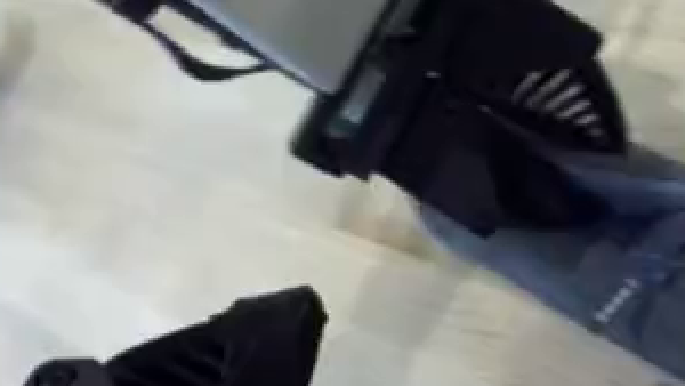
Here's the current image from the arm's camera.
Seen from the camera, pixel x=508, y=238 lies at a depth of 0.380 metres.
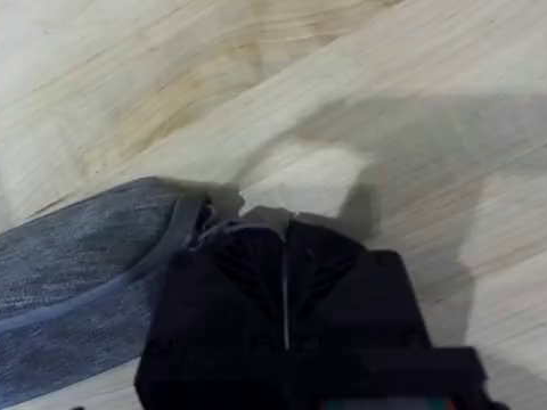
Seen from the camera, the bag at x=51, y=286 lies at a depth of 0.179 metres.
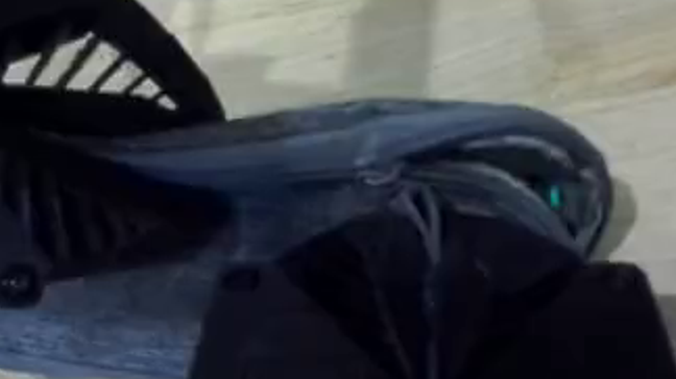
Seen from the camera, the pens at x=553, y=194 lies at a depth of 0.205 metres.
